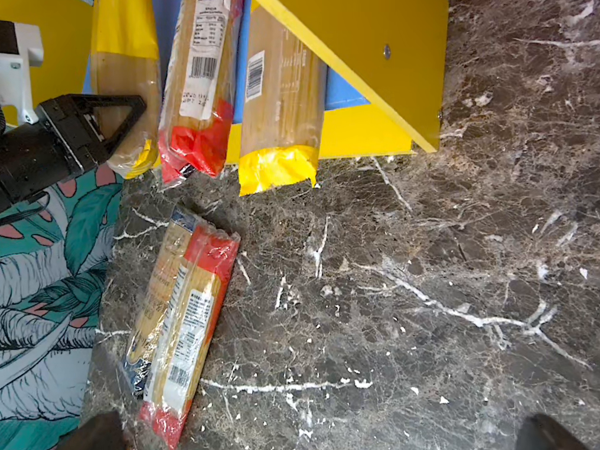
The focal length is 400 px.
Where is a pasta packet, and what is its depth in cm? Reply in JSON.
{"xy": [209, 258], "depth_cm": 53.8}
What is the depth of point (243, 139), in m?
0.347
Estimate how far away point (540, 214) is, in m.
0.357
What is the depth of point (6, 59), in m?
0.355
